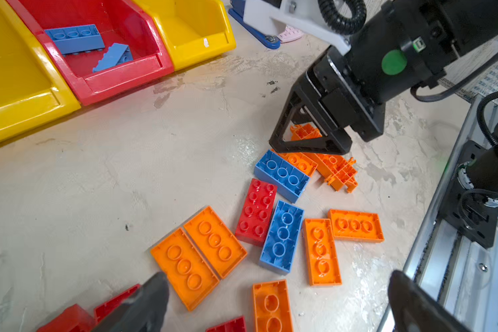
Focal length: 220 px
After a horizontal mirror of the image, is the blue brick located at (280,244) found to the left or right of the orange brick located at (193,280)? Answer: Left
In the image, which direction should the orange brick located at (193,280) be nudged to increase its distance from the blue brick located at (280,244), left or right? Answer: Left
